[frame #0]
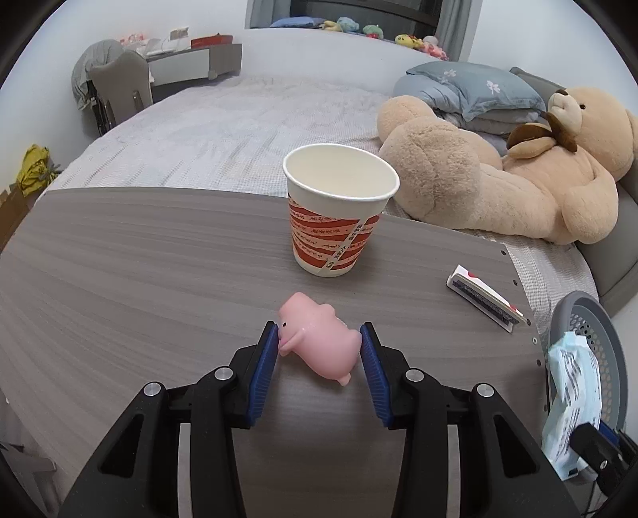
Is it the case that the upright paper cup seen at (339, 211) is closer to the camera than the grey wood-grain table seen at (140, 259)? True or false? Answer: True.
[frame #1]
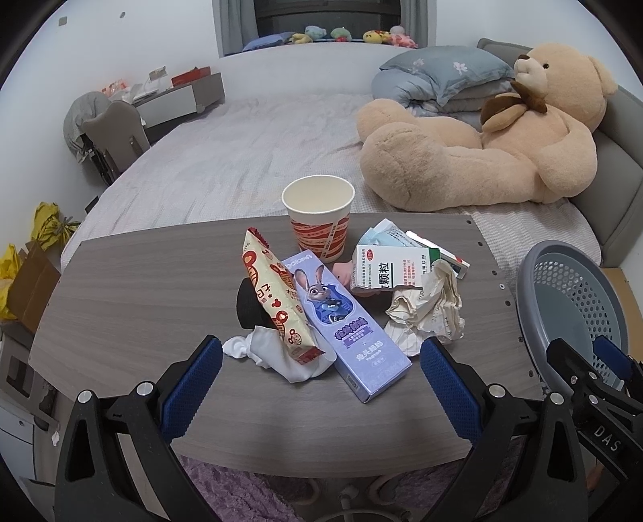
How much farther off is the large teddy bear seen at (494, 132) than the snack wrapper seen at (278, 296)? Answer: Approx. 38.6cm.
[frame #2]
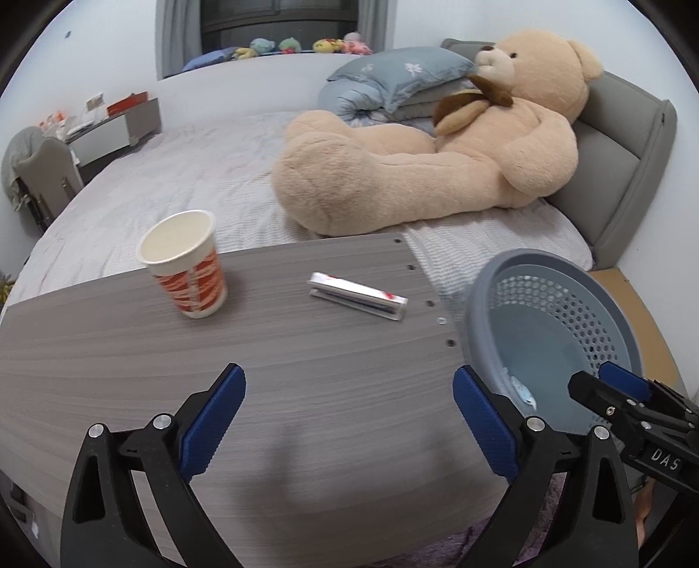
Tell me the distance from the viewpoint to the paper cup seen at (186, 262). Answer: Approx. 17.1cm.
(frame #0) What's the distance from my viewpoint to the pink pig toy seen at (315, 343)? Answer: Approx. 10.5cm.
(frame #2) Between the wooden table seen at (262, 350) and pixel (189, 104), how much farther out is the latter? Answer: Approx. 90.0cm.
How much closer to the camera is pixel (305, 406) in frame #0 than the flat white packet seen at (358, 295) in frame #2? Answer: 10.1cm.
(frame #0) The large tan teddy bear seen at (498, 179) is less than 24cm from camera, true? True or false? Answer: False.
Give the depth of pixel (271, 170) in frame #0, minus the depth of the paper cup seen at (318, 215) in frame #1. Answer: 23.2cm.
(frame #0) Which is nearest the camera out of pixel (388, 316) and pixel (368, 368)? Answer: Pixel (368, 368).
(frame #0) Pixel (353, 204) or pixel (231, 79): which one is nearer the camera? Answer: Pixel (353, 204).
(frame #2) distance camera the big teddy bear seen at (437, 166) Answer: Approx. 47.5cm.
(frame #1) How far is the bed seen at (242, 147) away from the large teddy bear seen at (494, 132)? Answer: Approx. 86.0cm.
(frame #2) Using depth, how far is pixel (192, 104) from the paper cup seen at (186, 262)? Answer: Approx. 169.6cm.
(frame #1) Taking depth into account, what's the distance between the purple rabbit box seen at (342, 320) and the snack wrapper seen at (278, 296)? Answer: Approx. 5.8cm.
